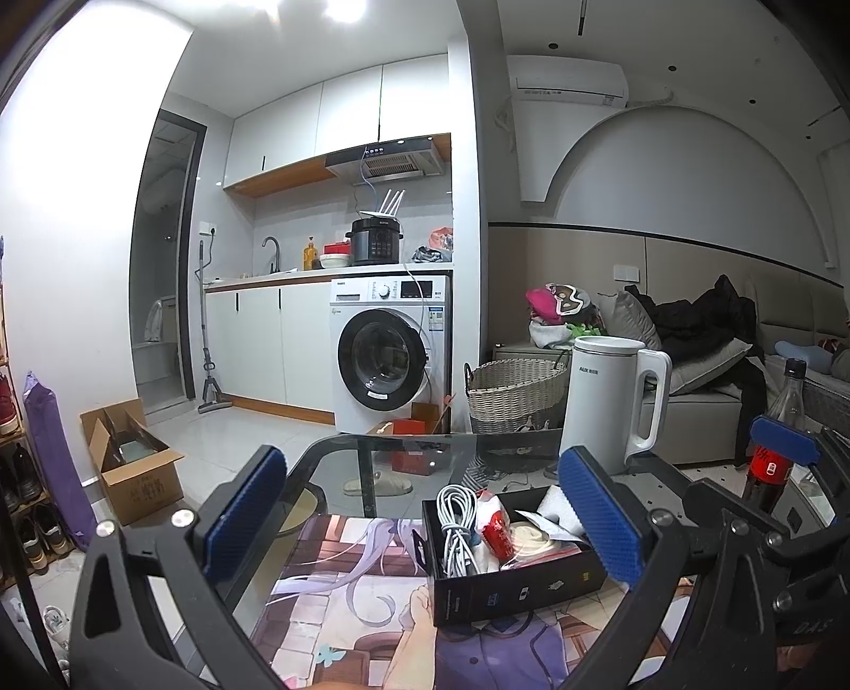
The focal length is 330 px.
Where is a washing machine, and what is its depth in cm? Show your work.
Pixel: (391, 350)
Endpoints: (333, 355), (449, 352)
Apparent span = sqrt((449 - 333)^2 + (355 - 352)^2) = 116 px
Physical span ≈ 58.0 cm
Distance from the camera = focal length * physical span / apparent span = 330 * 58.0 / 116 = 165.0 cm
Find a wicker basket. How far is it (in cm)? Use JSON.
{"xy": [515, 393], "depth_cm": 119.0}
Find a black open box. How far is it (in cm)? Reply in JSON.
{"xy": [510, 589], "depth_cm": 21.5}
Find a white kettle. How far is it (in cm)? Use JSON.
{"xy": [615, 404], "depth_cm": 45.2}
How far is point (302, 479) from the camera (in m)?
0.510
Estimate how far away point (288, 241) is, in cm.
229.1
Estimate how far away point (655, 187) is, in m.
1.547
